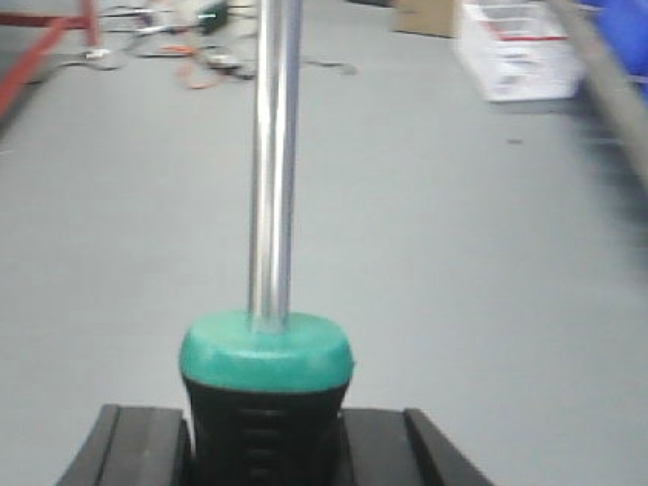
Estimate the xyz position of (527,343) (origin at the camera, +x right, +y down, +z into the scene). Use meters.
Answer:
(0.444, 0.222, 1.712)

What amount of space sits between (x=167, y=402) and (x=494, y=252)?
927 mm

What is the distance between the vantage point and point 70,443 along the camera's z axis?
1.411 meters

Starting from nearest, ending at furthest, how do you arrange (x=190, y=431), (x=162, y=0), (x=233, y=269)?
(x=190, y=431), (x=233, y=269), (x=162, y=0)

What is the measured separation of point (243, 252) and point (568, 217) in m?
0.885

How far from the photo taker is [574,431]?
59.98 inches

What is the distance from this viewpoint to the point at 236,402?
106 millimetres

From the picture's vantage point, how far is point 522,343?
5.615ft

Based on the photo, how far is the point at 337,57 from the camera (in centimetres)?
290.7

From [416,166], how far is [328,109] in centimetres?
42.9

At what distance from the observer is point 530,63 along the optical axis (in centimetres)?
257.7

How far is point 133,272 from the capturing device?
1830mm

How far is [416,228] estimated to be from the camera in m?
2.040

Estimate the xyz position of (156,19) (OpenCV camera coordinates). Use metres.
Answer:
(-0.690, -0.923, 3.118)

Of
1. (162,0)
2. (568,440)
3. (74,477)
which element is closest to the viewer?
(74,477)

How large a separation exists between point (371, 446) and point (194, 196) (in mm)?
2046

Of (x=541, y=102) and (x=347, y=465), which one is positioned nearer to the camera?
(x=347, y=465)

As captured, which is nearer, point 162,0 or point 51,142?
point 51,142

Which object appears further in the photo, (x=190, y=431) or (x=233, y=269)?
(x=233, y=269)

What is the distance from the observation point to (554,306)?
1.817 m

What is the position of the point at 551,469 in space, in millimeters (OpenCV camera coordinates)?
(420, 422, 1446)

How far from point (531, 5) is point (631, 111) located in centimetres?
111.0

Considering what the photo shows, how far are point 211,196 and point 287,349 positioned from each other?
2034 millimetres
